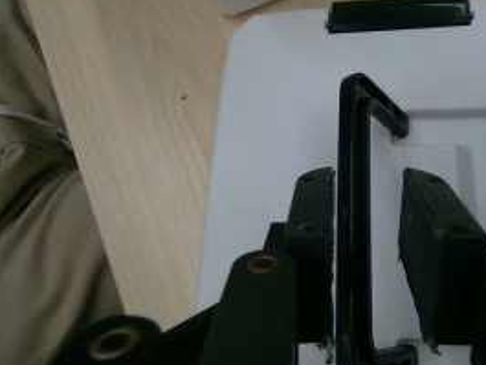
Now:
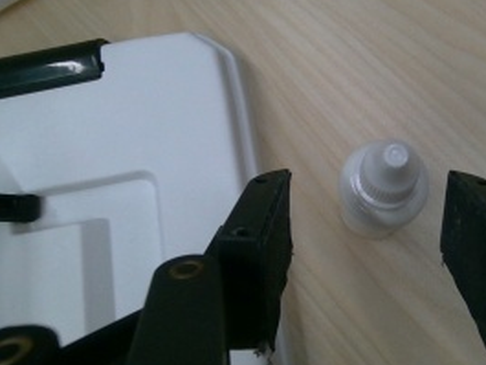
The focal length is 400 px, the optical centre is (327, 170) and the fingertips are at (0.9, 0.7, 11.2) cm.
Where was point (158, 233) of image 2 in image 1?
out of view
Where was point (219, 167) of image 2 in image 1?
out of view
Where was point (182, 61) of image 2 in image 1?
out of view
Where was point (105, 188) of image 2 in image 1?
[467, 119]
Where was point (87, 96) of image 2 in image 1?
[456, 38]
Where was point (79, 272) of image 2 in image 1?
[454, 187]
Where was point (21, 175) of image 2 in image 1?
[394, 94]
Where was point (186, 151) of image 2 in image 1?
out of view
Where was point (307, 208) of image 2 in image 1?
out of view
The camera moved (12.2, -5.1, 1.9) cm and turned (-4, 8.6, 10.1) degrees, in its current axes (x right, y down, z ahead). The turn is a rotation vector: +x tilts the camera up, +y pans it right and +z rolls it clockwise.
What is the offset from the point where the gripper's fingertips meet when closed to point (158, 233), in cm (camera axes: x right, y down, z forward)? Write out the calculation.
In image 1: out of view, so can't triangulate
Estimated depth ≈ 16.1 cm
Right of the camera = (x - centre x) · depth / focal length = (158 - 327) · 16.1 / 400 = -6.8 cm
Down from the camera = (y - centre y) · depth / focal length = (233 - 170) · 16.1 / 400 = 2.5 cm
From the fingertips = (right, down, depth) - fingertips = (-6.8, 2.5, 16.1) - (0.9, 0.7, 11.2) = (-7.7, 1.8, 4.9) cm
If I closed now, would that point be between the fingertips? no
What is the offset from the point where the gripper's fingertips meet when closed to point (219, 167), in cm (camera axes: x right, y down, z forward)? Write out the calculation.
In image 1: out of view, so can't triangulate
Estimated depth ≈ 16.0 cm
Right of the camera = (x - centre x) · depth / focal length = (219 - 327) · 16.0 / 400 = -4.3 cm
Down from the camera = (y - centre y) · depth / focal length = (167 - 170) · 16.0 / 400 = -0.1 cm
From the fingertips = (right, down, depth) - fingertips = (-4.3, -0.1, 16.0) - (0.9, 0.7, 11.2) = (-5.2, -0.8, 4.8) cm
If I closed now, would that point be between the fingertips? no
